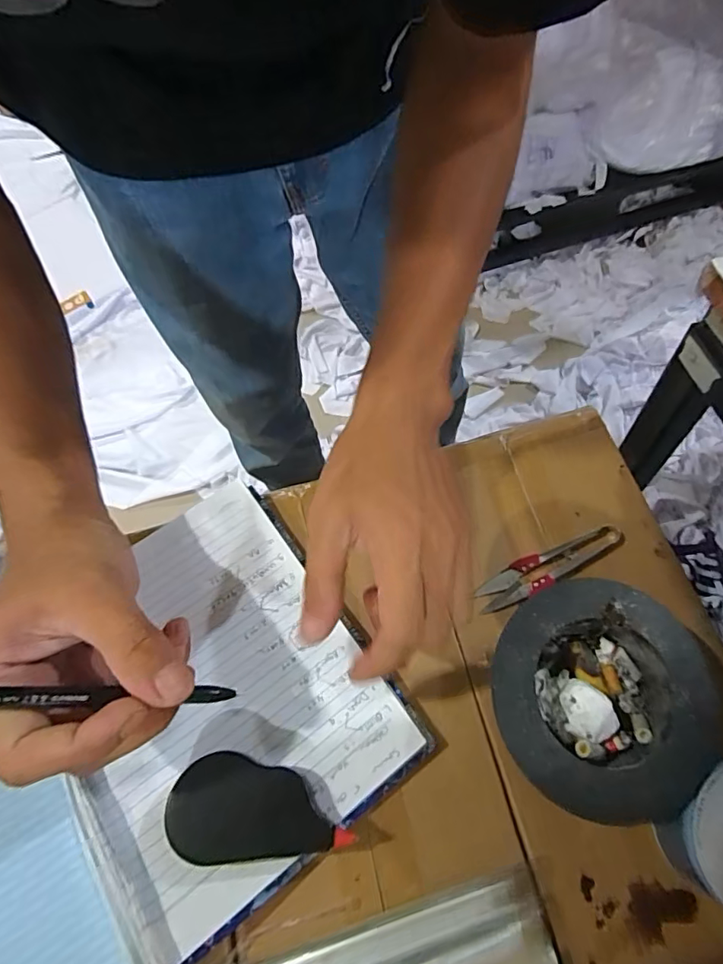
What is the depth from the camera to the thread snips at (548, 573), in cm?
33.4
